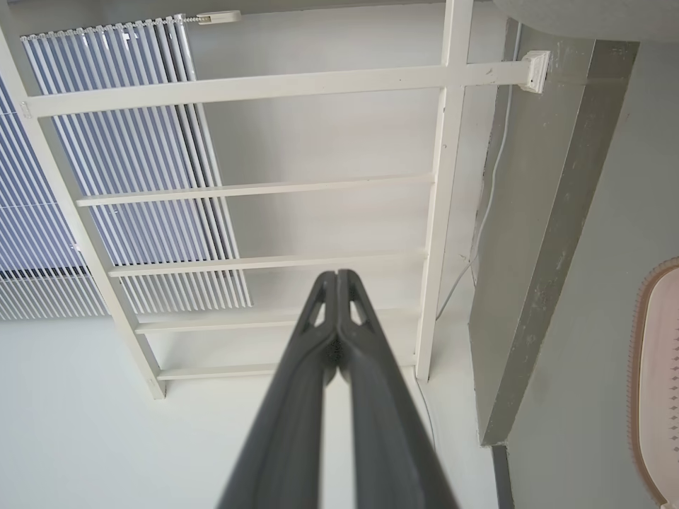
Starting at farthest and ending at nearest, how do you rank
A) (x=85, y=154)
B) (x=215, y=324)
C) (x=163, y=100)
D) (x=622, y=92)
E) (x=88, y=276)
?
(x=88, y=276)
(x=215, y=324)
(x=85, y=154)
(x=163, y=100)
(x=622, y=92)

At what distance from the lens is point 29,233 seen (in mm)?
1039

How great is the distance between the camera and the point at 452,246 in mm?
1116

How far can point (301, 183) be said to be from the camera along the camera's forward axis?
76.2 cm

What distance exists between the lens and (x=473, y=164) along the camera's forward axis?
38.75 inches

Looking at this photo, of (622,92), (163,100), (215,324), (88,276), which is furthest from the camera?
(88,276)

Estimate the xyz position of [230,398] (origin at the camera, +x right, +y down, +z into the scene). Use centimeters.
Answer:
(-35.7, 47.2, 111.2)

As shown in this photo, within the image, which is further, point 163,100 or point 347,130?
point 347,130

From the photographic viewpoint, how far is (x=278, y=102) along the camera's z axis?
35.80 inches

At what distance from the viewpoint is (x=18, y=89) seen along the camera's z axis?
625 millimetres

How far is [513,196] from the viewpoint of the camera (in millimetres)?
807

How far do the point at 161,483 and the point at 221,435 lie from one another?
0.227 metres

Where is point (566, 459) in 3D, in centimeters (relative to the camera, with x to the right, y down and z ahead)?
(50.9, 45.9, 77.5)

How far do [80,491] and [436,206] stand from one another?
1.362m

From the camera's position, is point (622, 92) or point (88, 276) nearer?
point (622, 92)

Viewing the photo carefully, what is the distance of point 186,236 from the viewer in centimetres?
93.0

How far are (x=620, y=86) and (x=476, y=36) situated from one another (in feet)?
1.300

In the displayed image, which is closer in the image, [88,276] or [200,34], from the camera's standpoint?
[200,34]

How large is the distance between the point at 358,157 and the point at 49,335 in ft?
4.181

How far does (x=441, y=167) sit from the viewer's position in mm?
744

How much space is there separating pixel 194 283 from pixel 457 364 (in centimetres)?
85.6

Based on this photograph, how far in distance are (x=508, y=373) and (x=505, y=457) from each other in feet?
1.179

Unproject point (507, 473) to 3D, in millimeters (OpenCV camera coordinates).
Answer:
(510, 666, 1051)
